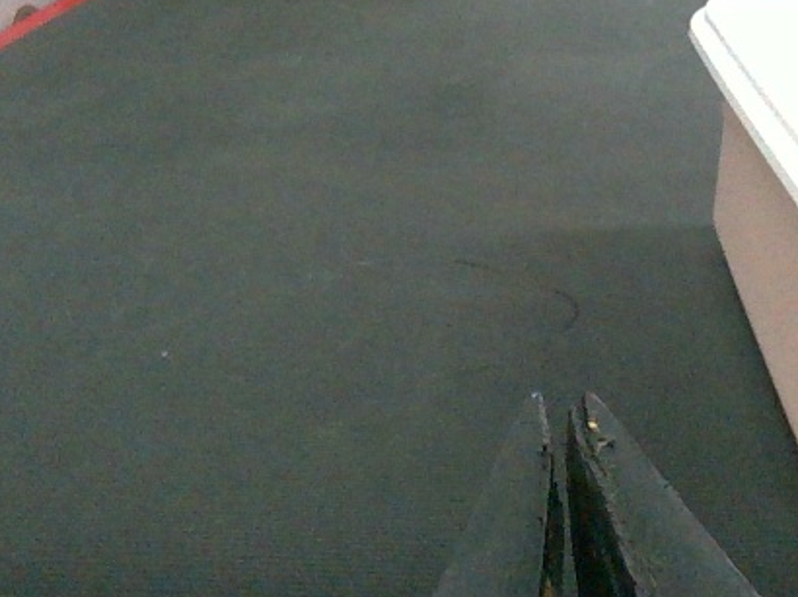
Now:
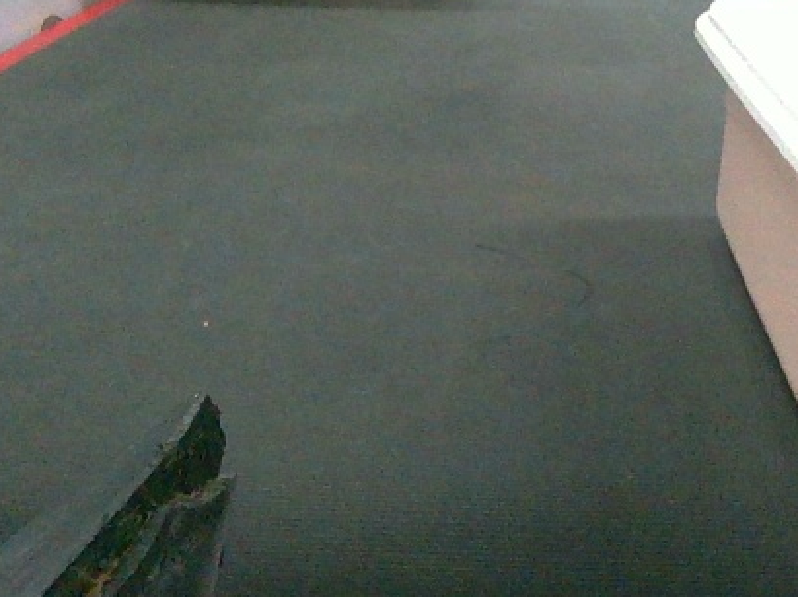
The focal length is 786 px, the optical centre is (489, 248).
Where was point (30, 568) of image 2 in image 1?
on the gripper
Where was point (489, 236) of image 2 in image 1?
[471, 249]
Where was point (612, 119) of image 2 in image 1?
[605, 115]
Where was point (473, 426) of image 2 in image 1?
[446, 472]
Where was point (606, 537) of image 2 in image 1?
out of view
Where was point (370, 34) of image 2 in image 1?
[356, 22]
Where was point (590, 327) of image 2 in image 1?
[576, 354]
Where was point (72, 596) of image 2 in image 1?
on the gripper
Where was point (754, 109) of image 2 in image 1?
[751, 128]
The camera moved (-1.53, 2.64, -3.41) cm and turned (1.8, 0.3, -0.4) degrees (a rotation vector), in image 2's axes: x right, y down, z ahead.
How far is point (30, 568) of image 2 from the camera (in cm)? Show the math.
Match in image 1: it moves with the camera, so can't triangulate
Depth ~ 6.9 cm
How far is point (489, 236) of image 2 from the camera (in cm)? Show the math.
Match in image 1: (471, 249)
Lens distortion: small
Without the rotation = (471, 249) rotated by (-1.8, -0.3, 0.4) degrees = (467, 274)
Parallax in y = 274 - 236 = 38 px
Pixels from centre = 274 - 248 = 26 px
Depth = (focal length * move down - pixels from centre * move ahead) / parallax = (786 * 2.64 - 26 * (-3.41)) / 38 = (2075.04 - (-88.66)) / 38 = 2163.7 / 38 = 56.9 cm
